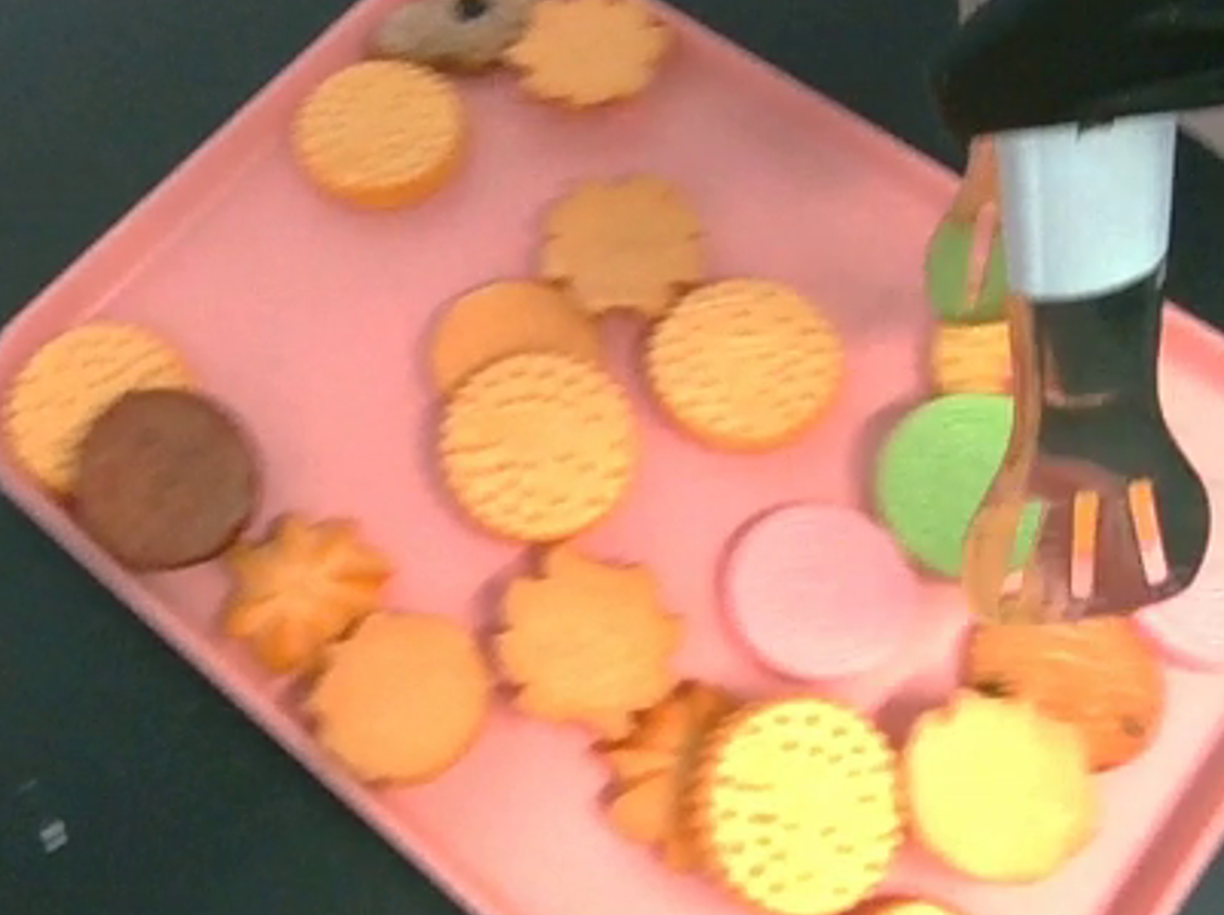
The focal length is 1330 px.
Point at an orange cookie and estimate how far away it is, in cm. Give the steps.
Pixel: (740, 349)
Opposite edges: (685, 296), (805, 431)
Span in the image = √((805 − 685)² + (431 − 296)²) = 181 px
Actual span ≈ 4.6 cm
Distance = focal length × actual span / span in the image = 1330 × 4.6 / 181 = 33.8 cm
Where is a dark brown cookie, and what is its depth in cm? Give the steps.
Pixel: (163, 495)
Opposite edges: (74, 480), (257, 480)
Span in the image = 257 − 74 = 183 px
Actual span ≈ 4.3 cm
Distance = focal length × actual span / span in the image = 1330 × 4.3 / 183 = 31.3 cm
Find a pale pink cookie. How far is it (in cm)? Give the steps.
Pixel: (819, 581)
Opposite edges: (750, 524), (886, 660)
Span in the image = √((886 − 750)² + (660 − 524)²) = 192 px
Actual span ≈ 4.5 cm
Distance = focal length × actual span / span in the image = 1330 × 4.5 / 192 = 31.2 cm
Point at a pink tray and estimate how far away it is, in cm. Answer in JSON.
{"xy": [288, 288], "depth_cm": 36.2}
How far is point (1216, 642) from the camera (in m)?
0.300
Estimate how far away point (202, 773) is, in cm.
31.2
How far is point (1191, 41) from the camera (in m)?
0.136
